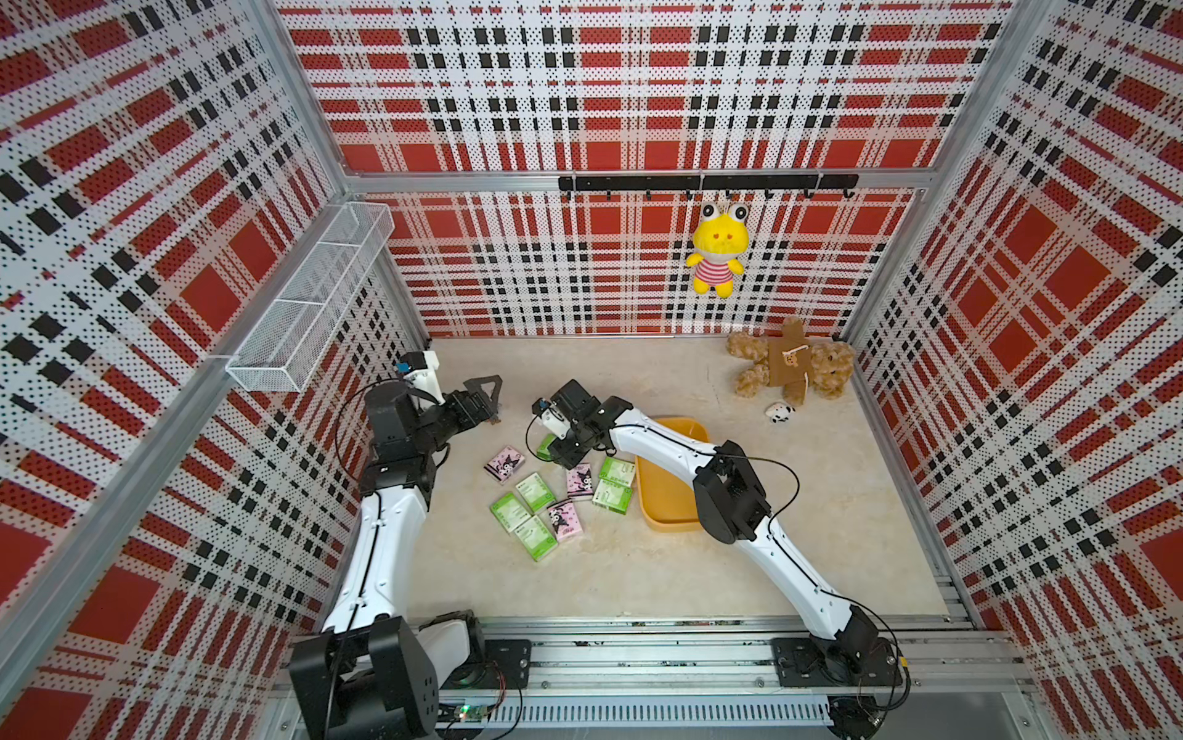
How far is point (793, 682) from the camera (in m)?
0.730
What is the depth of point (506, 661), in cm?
74.9
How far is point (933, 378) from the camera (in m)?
0.961
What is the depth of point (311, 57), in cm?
76.2
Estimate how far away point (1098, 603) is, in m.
0.636
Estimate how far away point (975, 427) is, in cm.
84.9
